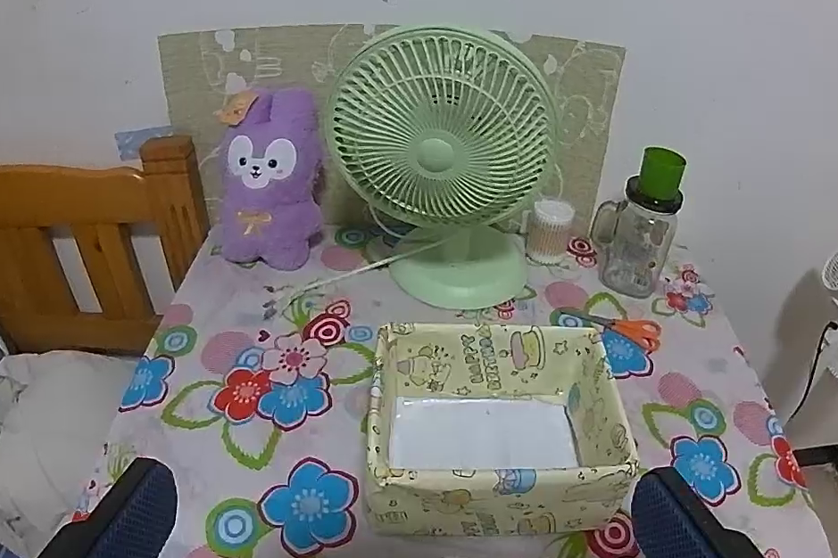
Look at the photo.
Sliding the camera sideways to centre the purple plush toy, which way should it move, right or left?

Left

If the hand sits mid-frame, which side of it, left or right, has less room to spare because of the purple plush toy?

Left

